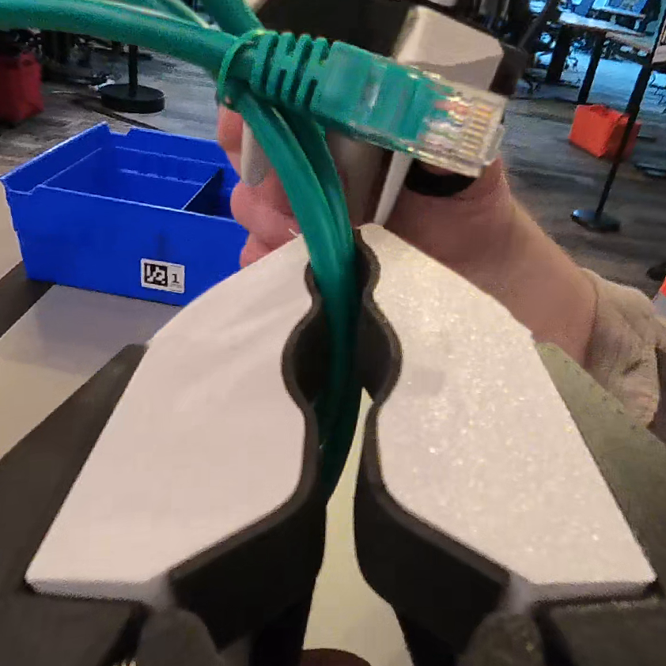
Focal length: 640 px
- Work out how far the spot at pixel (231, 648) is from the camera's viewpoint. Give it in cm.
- approximately 28.6 cm
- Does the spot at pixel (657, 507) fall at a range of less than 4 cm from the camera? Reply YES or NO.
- NO
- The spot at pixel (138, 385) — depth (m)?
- approximately 0.088 m
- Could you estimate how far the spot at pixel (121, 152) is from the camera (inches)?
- approximately 28.7 in
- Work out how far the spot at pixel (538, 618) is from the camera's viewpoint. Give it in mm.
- approximately 63 mm
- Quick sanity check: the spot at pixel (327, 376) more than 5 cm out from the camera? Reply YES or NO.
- YES
